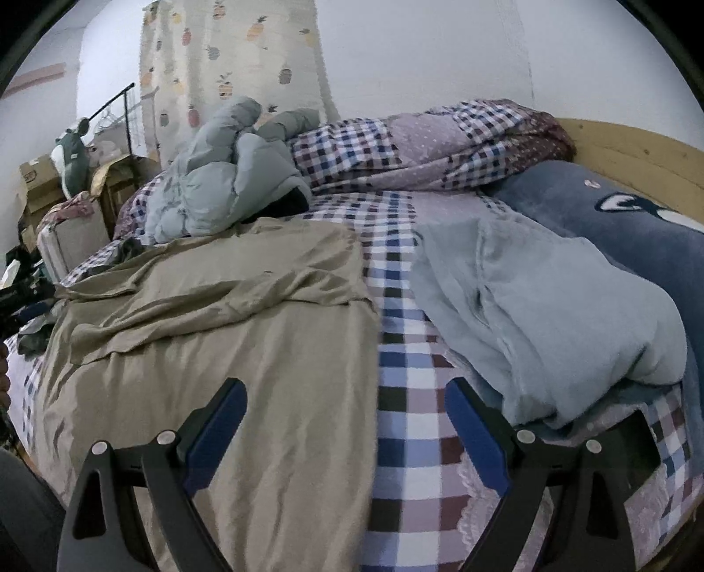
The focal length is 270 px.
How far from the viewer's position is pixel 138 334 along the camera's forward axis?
0.869ft

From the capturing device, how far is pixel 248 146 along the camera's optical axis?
0.55 meters

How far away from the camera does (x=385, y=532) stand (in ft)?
0.39

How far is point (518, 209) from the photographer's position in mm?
657

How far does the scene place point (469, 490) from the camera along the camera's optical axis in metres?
0.13

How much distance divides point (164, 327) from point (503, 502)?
33.1 cm

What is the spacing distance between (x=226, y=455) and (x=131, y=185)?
174.5cm

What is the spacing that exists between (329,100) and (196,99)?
768 millimetres

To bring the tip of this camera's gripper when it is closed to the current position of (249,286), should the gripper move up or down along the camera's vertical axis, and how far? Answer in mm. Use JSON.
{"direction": "up", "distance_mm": 62}

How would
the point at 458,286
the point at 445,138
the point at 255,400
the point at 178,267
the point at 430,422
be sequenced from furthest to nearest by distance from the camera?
the point at 445,138 → the point at 178,267 → the point at 458,286 → the point at 255,400 → the point at 430,422

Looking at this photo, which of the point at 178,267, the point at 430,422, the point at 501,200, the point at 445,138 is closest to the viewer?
the point at 430,422

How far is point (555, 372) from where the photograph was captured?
12.5cm

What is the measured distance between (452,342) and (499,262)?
0.13 m

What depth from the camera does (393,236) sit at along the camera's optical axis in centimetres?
49.0

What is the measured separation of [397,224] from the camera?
1.767ft

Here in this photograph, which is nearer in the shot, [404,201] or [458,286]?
[458,286]

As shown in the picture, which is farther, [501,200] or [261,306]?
[501,200]

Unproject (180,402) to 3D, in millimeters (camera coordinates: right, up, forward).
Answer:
(-148, -87, 197)

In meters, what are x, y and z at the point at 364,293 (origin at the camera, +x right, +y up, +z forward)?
(0.021, 0.015, 0.328)

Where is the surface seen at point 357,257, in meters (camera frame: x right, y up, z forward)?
(0.016, 0.076, 0.420)

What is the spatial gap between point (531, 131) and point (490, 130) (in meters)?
0.16

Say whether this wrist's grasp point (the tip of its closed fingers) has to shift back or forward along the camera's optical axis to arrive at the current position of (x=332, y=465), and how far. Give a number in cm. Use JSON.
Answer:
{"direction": "forward", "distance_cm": 2.8}

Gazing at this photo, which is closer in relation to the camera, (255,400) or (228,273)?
(255,400)

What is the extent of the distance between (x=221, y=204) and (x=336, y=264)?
0.33 meters

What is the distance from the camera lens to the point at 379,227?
54.0 cm

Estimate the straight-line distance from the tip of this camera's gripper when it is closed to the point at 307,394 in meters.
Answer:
0.10

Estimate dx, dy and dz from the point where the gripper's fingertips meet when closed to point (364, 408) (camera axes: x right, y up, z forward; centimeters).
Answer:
(1.2, -4.2, 6.5)
